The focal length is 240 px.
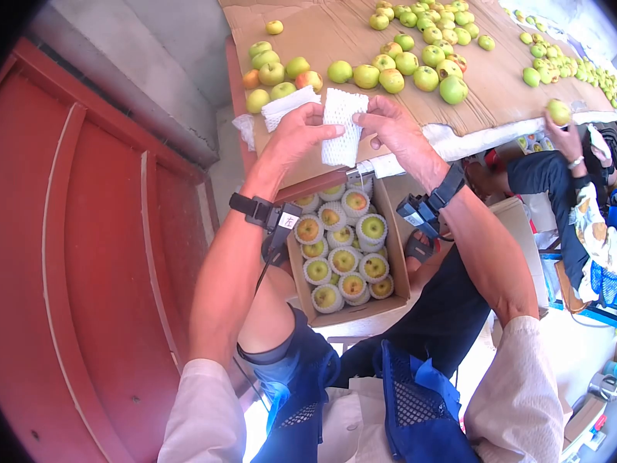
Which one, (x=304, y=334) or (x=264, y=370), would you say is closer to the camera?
(x=264, y=370)

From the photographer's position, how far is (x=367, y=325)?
2.510 ft

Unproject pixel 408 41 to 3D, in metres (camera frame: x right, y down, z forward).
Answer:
(0.264, -0.528, 0.449)

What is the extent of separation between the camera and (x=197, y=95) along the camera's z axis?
85.2 cm

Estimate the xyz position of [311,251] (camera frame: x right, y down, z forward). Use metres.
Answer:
(0.008, 0.057, 0.687)

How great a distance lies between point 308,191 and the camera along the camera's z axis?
0.459m

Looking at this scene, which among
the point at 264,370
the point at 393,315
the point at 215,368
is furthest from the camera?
the point at 393,315

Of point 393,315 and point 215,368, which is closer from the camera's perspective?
point 215,368

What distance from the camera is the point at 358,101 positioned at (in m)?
0.321

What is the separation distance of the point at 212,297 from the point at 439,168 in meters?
0.338

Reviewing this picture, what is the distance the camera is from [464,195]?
0.259 m

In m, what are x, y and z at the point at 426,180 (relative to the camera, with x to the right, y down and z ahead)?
(0.159, -0.070, 0.286)

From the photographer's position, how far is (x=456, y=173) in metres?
0.257

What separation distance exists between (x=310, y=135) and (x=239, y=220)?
0.150m

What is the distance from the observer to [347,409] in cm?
26.3

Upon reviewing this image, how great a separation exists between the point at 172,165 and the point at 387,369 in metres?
0.852

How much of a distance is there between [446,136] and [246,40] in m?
0.703

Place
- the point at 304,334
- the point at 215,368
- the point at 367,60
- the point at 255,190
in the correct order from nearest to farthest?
1. the point at 215,368
2. the point at 255,190
3. the point at 304,334
4. the point at 367,60

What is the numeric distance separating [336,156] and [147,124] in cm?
66.8

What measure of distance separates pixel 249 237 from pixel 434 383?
0.346 metres

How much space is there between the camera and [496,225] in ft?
0.787

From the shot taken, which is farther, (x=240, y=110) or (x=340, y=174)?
(x=240, y=110)

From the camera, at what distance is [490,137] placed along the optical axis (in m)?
0.398
